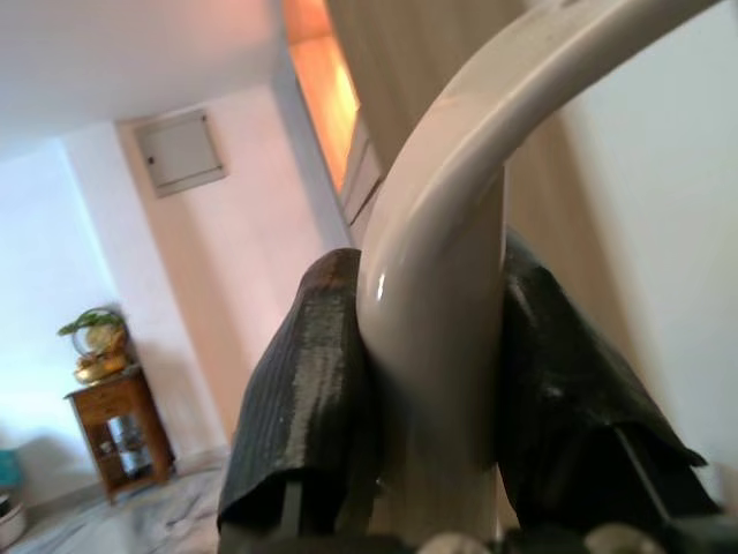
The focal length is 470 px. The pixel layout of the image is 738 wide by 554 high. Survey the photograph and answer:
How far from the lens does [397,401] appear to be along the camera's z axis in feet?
0.215

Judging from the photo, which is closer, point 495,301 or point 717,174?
point 495,301

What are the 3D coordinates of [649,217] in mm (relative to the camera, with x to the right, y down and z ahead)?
(518, -93, 857)

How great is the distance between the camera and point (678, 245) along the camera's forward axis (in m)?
0.822

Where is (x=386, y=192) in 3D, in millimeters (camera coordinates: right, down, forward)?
(2, -11, 65)

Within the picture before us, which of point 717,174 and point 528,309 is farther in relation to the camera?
point 717,174

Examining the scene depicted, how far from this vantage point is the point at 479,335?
0.204 ft

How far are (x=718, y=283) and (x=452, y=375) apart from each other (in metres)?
0.915

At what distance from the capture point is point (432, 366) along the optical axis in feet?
0.206

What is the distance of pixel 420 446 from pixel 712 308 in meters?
0.932

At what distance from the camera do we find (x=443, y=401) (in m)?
0.065

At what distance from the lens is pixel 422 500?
0.073 metres

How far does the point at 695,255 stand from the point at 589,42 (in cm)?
89.7

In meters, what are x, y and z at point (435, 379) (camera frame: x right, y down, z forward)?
(0.009, 0.015, 0.064)

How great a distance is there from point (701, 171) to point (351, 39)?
26.16 inches

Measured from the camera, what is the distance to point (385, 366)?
0.064m

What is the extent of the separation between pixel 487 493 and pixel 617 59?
0.244 feet

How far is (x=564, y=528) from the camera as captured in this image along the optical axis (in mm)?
69

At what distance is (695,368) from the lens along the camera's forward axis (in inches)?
33.83

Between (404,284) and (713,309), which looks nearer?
(404,284)
